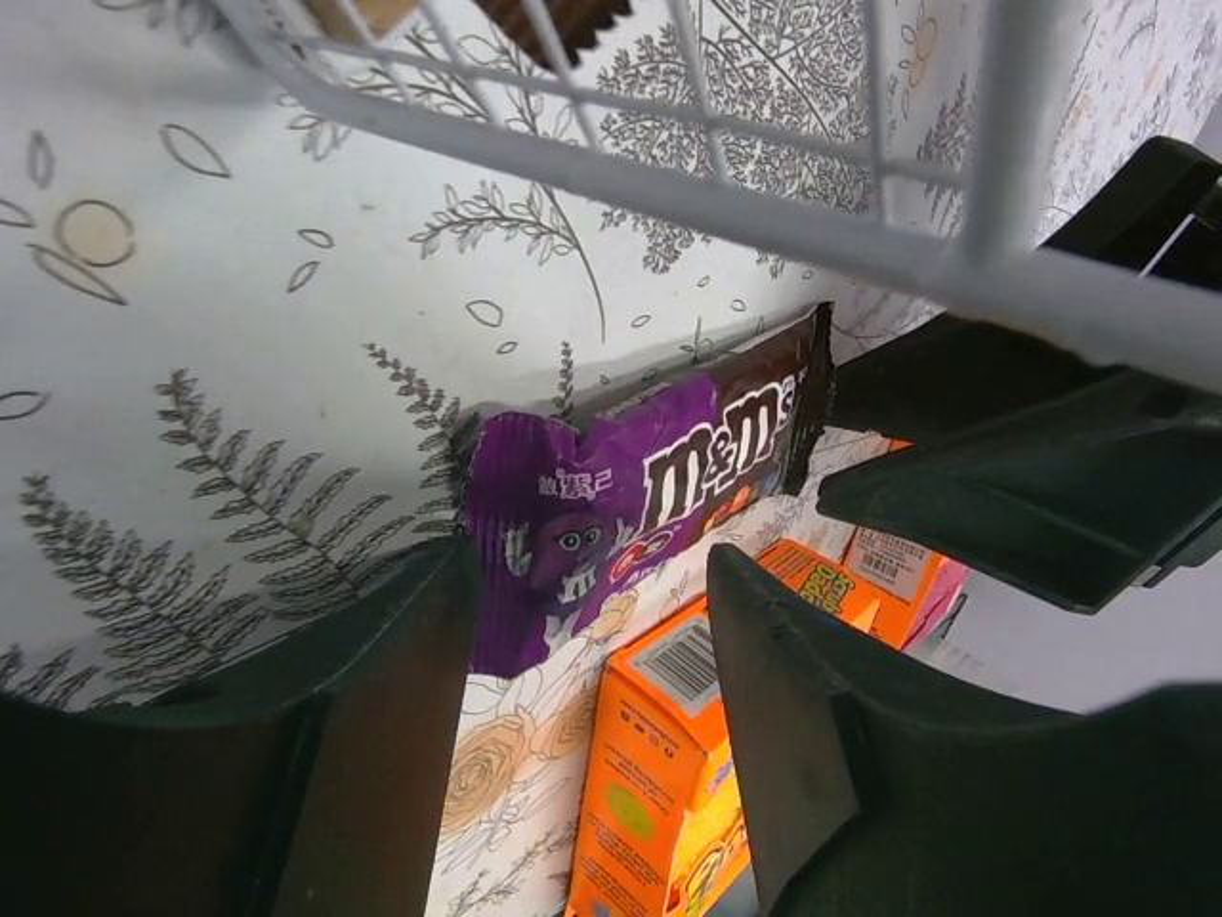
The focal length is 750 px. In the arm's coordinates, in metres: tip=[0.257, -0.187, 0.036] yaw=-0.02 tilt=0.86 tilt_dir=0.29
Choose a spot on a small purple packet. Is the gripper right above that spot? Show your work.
Small purple packet: pixel (575, 514)
Going straight down, the gripper lands at: (589, 556)
Error right in the picture ≈ -0.003 m
Error up in the picture ≈ 0.012 m
Picture right, in the arm's axes = (cos(yaw), sin(yaw)) = (cos(-0.02), sin(-0.02)) = (1.000, -0.020)
Picture up, in the arm's axes = (-sin(yaw), cos(yaw)) = (0.020, 1.000)
Move = error right × picture right + error up × picture up = -0.003 × (1.000, -0.020) + 0.012 × (0.020, 1.000) = (-0.003, 0.012) m
Goal = tip + move = (0.257, -0.187) + (-0.003, 0.012) = (0.254, -0.175) m
Distance to move = √((-0.003)² + 0.012²) = 0.012 m
Lined up (within 0.02 m)? 0.012 < 0.02, so yes
